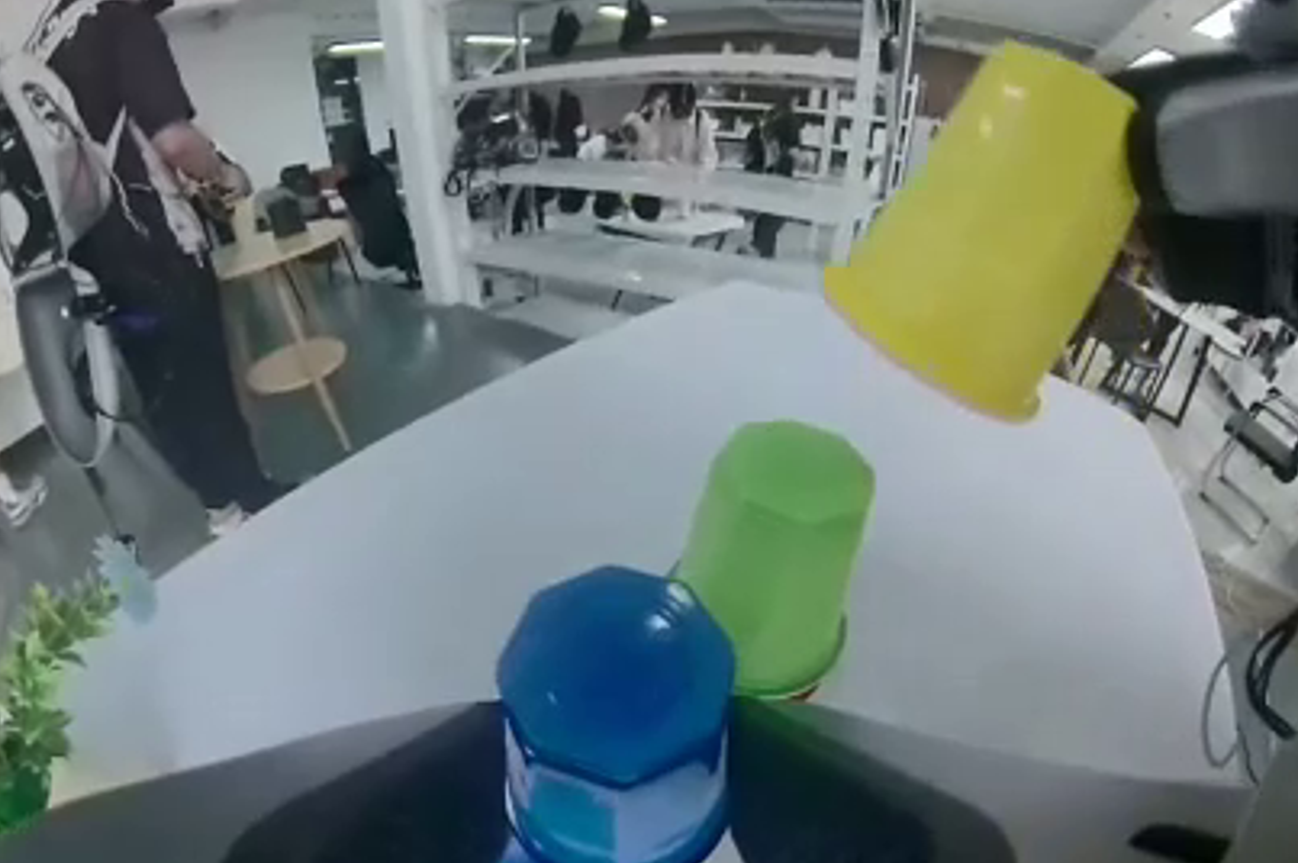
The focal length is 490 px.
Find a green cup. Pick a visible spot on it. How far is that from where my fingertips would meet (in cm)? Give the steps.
Where the fingertips would meet: pixel (645, 684), depth: about 11.0 cm
Green cup: pixel (781, 523), depth: about 12.2 cm
Forward = object depth - fingertip depth = 12.2 - 11.0 = 1.2 cm
Right of the fingertips: about 3.6 cm
Down from the fingertips: about -3.7 cm
Total distance = sqrt(forward^2 + right^2 + down^2) = sqrt(1.2^2 + 3.6^2 + (-3.7)^2) = 5.3 cm
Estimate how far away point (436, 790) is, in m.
0.07
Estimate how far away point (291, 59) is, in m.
3.69
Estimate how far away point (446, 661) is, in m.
0.25
